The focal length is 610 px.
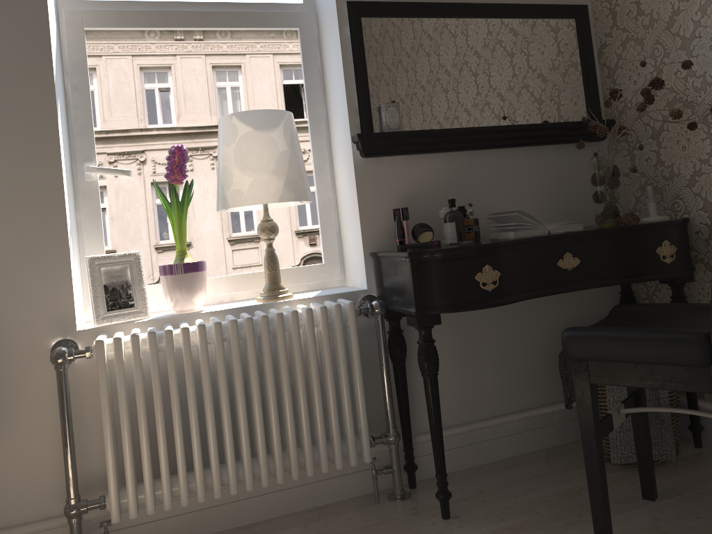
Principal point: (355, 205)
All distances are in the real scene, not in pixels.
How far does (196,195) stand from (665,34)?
1814 mm

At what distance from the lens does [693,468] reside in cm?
203

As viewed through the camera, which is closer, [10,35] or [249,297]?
[10,35]

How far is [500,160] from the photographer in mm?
2391

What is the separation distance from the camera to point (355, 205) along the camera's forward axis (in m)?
2.22

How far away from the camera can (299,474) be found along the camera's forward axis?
74.7 inches

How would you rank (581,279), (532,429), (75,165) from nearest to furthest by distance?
(581,279) < (75,165) < (532,429)

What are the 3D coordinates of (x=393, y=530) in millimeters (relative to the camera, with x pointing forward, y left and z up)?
(1841, -114, -975)

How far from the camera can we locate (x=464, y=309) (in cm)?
183

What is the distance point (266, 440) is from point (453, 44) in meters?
1.58

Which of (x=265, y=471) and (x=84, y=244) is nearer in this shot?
(x=265, y=471)

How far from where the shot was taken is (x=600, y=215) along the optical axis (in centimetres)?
224

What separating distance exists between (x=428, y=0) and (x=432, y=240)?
0.92 metres

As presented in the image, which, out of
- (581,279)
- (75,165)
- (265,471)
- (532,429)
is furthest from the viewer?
(532,429)

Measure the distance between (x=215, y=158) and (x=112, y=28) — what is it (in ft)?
1.92

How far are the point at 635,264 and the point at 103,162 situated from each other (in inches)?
73.6

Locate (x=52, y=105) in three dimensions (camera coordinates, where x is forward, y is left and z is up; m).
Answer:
(1.91, 0.94, 0.31)

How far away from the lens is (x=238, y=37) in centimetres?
236

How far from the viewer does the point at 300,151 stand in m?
2.17

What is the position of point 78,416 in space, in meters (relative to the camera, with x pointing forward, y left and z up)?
(1.86, 0.84, -0.64)

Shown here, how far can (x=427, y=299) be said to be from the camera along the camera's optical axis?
73.4 inches

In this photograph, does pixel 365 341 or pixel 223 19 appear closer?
pixel 365 341

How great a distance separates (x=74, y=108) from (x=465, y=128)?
55.2 inches
